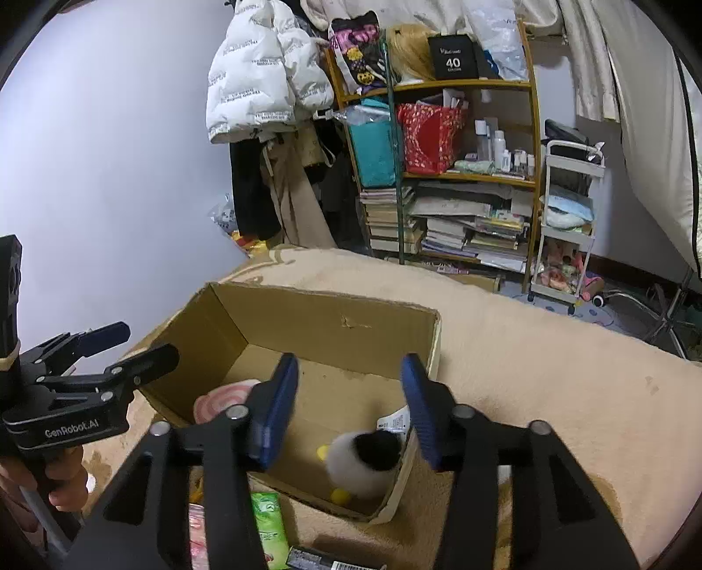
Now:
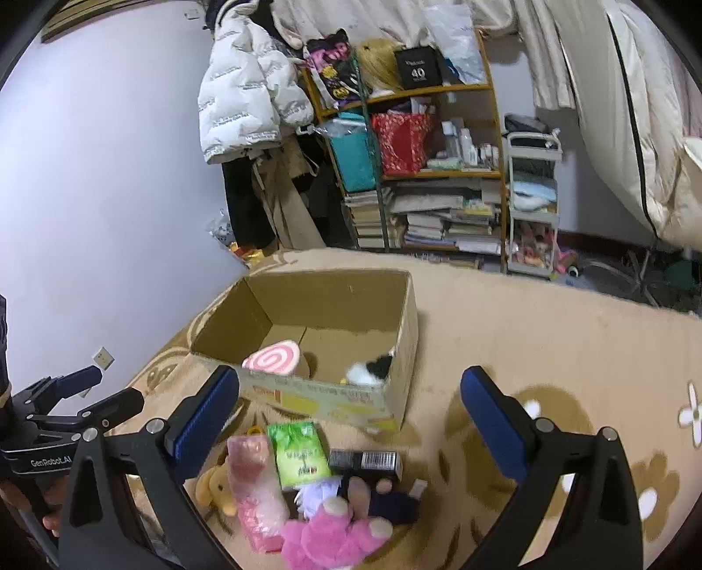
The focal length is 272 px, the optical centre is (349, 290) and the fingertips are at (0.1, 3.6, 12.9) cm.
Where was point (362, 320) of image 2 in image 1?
[362, 362]
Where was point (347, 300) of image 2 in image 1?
[340, 335]
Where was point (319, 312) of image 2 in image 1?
[305, 340]
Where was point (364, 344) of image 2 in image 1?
[358, 391]
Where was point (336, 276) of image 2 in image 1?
[329, 300]
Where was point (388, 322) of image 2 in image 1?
[395, 369]
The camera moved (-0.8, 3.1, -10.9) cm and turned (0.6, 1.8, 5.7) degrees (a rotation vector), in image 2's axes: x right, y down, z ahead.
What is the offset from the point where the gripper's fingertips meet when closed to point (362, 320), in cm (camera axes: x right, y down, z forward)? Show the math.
In image 1: (362, 362)
Lens distortion: small
Without the rotation = (362, 362) rotated by (-0.6, -1.8, -5.7) degrees = (361, 364)
Shift in y = 364 - 320 = 44 px
Pixels from centre = 364 - 290 = 74 px
Depth = (focal length * move down - pixels from centre * move ahead) / shift = (272 * 3.1 - 74 * (-10.9)) / 44 = (843.2 - (-806.6)) / 44 = 1649.8 / 44 = 37.5 cm
Right of the camera = (x - centre x) * depth / focal length = (362 - 349) * 37.5 / 272 = 1.8 cm
Down from the camera = (y - centre y) * depth / focal length = (320 - 290) * 37.5 / 272 = 4.1 cm
Offset = (right, down, depth) - fingertips = (1.8, 4.1, 37.5) - (0.1, 3.6, 12.9) = (1.7, 0.5, 24.6) cm
Between the fingers? no
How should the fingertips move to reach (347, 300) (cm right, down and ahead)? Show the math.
In image 1: (340, 335)
Lens distortion: small
Without the rotation = (340, 335) rotated by (-0.6, -1.8, -5.7) degrees = (336, 339)
Shift in y = 339 - 300 = 39 px
Pixels from centre = 339 - 290 = 49 px
Depth = (focal length * move down - pixels from centre * move ahead) / shift = (272 * 3.1 - 49 * (-10.9)) / 39 = (843.2 - (-534.1)) / 39 = 1377.3 / 39 = 35.3 cm
Right of the camera = (x - centre x) * depth / focal length = (347 - 349) * 35.3 / 272 = -0.3 cm
Down from the camera = (y - centre y) * depth / focal length = (300 - 290) * 35.3 / 272 = 1.3 cm
Offset = (right, down, depth) - fingertips = (-0.3, 1.3, 35.3) - (0.1, 3.6, 12.9) = (-0.4, -2.3, 22.4) cm
Between the fingers? no
